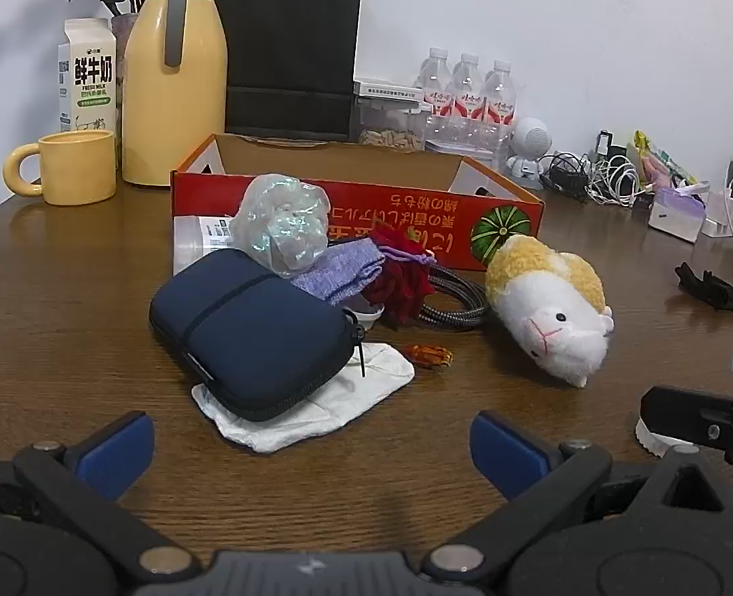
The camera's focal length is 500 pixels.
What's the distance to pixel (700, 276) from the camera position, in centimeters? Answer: About 55.6 centimeters.
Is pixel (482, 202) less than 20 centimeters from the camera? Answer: No.
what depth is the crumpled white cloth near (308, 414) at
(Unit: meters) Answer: About 0.227 meters.
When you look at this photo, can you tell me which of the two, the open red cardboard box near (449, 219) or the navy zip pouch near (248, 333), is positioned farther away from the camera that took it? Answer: The open red cardboard box.
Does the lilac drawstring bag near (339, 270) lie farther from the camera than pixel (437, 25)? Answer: No.
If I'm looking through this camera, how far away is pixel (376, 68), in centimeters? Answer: About 79.4 centimeters.
